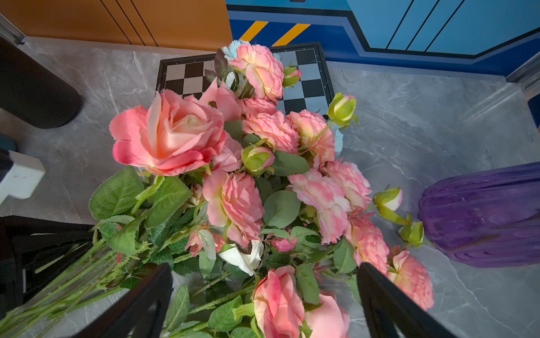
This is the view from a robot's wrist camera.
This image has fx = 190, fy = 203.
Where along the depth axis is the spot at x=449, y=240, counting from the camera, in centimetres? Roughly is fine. Estimated at 23 cm.
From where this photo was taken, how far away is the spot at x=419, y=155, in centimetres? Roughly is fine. Looks like 32 cm.
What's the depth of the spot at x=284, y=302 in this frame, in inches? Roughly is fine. 7 in.
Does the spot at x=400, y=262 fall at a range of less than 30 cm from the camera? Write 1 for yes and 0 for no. 1
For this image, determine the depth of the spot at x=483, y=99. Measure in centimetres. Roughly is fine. The depth is 35 cm.
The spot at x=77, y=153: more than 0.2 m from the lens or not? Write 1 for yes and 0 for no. 1
